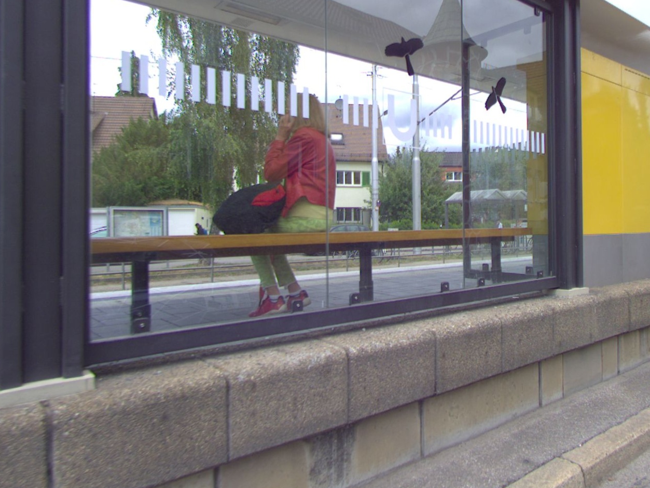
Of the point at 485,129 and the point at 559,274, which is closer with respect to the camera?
the point at 485,129

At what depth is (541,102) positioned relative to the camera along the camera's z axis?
14.1 feet

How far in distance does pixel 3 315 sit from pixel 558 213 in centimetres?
923

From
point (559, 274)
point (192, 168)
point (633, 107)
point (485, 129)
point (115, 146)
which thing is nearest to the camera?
point (115, 146)

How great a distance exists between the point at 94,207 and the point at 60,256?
21 cm

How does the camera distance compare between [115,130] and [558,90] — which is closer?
[115,130]

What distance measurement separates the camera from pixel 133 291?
176 inches

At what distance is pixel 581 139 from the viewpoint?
13.1ft

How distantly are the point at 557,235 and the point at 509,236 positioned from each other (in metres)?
0.40

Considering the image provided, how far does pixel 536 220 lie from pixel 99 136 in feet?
11.8

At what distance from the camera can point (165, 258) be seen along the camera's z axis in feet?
8.83

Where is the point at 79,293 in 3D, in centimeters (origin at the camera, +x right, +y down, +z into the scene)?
(-197, 37, 437)

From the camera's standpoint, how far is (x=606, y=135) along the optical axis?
4.36 meters

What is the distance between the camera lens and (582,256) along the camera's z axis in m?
3.93

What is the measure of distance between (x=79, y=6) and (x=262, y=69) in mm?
766

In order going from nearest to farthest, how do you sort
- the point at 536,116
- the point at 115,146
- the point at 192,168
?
the point at 115,146
the point at 536,116
the point at 192,168

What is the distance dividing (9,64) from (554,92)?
3.53m

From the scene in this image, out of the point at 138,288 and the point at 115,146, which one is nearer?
the point at 115,146

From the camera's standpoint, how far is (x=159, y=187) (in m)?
2.17

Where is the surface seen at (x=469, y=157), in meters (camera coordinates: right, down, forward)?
(1.37, -0.79, 4.71)

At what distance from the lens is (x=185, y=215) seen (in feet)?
112

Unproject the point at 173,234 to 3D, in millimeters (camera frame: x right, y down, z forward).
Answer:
(-711, -45, 2506)

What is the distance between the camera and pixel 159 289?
453cm
